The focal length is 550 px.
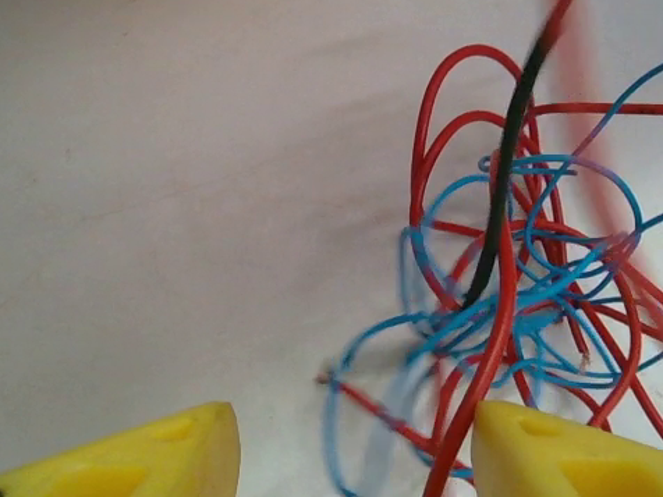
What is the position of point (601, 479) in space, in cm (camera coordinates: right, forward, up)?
(3.6, 7.2, -3.0)

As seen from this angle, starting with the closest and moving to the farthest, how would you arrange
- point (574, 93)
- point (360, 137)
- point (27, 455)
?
1. point (27, 455)
2. point (360, 137)
3. point (574, 93)

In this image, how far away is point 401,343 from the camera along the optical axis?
175 millimetres

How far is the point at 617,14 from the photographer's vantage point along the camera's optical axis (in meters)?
0.255

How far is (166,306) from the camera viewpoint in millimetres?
151

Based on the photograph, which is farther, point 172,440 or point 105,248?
point 105,248

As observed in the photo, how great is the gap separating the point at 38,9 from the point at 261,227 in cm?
8.9

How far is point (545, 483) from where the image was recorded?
0.064 meters

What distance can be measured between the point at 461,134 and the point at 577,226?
0.198 ft

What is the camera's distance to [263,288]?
162 millimetres

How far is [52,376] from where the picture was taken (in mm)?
137

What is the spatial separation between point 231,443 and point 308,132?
11.1 centimetres

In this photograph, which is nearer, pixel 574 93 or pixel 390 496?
pixel 390 496

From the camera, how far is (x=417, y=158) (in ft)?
0.608

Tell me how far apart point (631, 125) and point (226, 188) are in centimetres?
18.7

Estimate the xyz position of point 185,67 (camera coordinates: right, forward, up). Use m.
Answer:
(-0.045, 0.168, 0.056)

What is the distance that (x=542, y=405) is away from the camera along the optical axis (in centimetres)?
18.9

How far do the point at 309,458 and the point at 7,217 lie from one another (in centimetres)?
10.3

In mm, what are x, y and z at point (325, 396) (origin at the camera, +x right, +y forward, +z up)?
(-2, 162, -43)

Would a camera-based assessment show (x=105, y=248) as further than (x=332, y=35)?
No

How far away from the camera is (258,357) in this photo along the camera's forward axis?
15.7 cm

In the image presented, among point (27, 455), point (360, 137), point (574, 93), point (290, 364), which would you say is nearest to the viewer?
point (27, 455)

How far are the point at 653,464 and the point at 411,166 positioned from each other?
131mm
